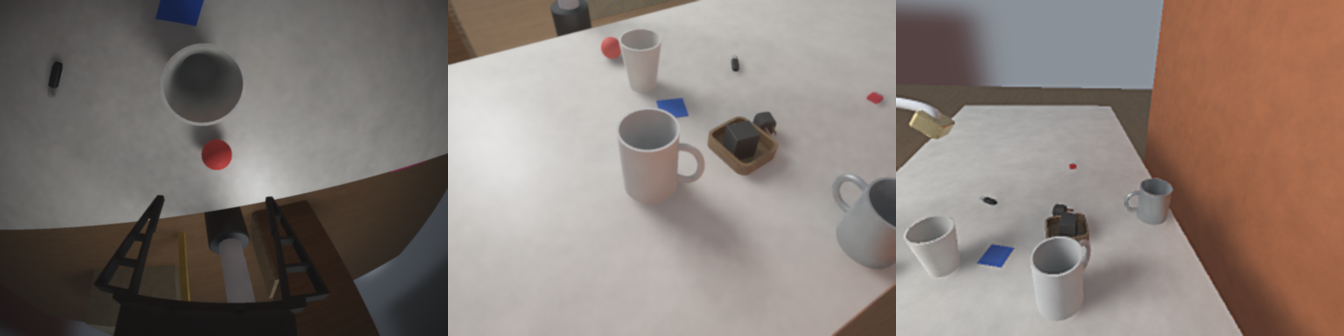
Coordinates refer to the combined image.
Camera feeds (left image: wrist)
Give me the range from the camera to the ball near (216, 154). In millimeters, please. The camera is 268mm from the ball near (216, 154).
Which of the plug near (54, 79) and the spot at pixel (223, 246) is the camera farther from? The spot at pixel (223, 246), I'd say.
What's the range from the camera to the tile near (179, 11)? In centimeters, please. Its depth is about 19.0cm.
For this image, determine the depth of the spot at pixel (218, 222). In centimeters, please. The depth is 42.5cm.
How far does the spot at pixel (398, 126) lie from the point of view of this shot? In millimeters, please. Around 344mm.
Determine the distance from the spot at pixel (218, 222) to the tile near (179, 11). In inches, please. 14.9in or so.
